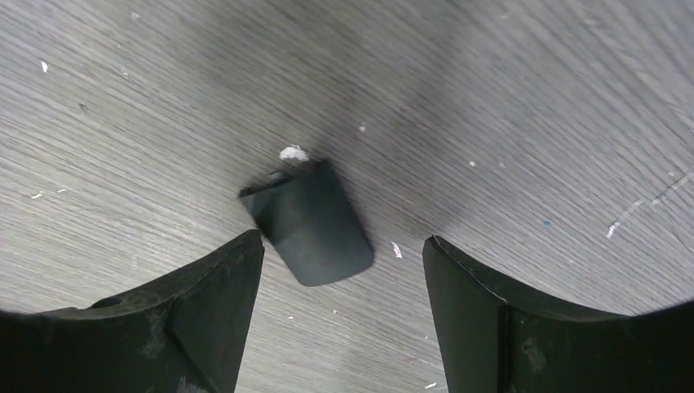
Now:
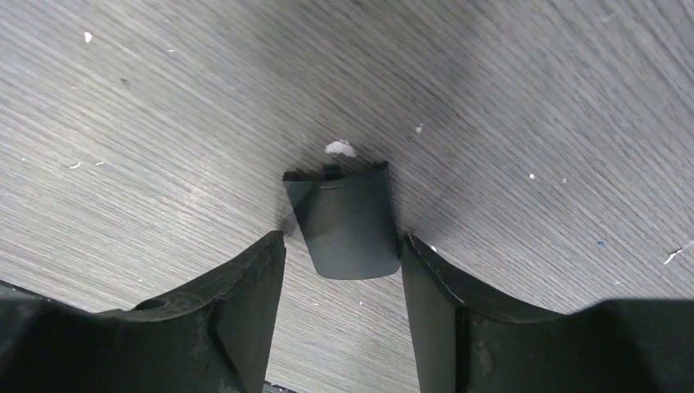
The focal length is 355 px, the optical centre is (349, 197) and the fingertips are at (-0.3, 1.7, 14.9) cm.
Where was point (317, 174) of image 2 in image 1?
[274, 180]
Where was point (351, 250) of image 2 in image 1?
[319, 253]
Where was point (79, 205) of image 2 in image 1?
[42, 237]
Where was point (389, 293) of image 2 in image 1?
[361, 297]
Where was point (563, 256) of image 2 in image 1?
[517, 240]
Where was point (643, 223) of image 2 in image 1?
[580, 199]
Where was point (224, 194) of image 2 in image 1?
[188, 210]
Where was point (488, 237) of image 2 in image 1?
[444, 229]
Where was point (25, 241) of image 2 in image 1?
out of view
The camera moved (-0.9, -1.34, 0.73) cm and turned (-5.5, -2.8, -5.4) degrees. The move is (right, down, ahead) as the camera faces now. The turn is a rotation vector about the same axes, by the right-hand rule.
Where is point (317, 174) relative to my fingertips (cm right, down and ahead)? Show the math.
Match in image 1: (274, 180)
Lens distortion: small
Corrected for the turn = (274, 180) rotated by (5.5, 2.8, 5.4) degrees = (295, 140)
Shift in y = 140 − 174 = -34 px
Pixels from centre = 140 − 197 = -57 px
Depth = (focal length × move down − pixels from centre × move ahead) / shift = (355 × (-1.34) − (-57) × 0.73) / (-34) = (-475.7 − (-41.61)) / (-34) = -434.09 / (-34) = 12.8 cm
Right of the camera = (x − centre x) × depth / focal length = (317 − 349) × 12.8 / 355 = -1.2 cm
Down from the camera = (y − centre y) × depth / focal length = (174 − 197) × 12.8 / 355 = -0.8 cm
Offset = (right, down, depth) − fingertips = (-1.2, -0.8, 12.8) − (-0.3, 1.7, 14.9) = (-0.9, -2.5, -2.1) cm
Is that point where the fingertips would close? no
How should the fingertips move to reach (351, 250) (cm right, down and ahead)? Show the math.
Match in image 1: (319, 253)
Lens distortion: small
Corrected for the turn = (319, 253) rotated by (5.5, 2.8, 5.4) degrees = (333, 216)
Shift in y = 216 − 250 = -34 px
Pixels from centre = 216 − 197 = 19 px
Depth = (focal length × move down − pixels from centre × move ahead) / shift = (355 × (-1.34) − 19 × 0.73) / (-34) = (-475.7 − 13.87) / (-34) = -489.57 / (-34) = 14.4 cm
Right of the camera = (x − centre x) × depth / focal length = (351 − 349) × 14.4 / 355 = 0.1 cm
Down from the camera = (y − centre y) × depth / focal length = (250 − 197) × 14.4 / 355 = 2.1 cm
Offset = (right, down, depth) − fingertips = (0.1, 2.1, 14.4) − (-0.3, 1.7, 14.9) = (0.4, 0.4, -0.5) cm
Is that point where the fingertips would close? yes
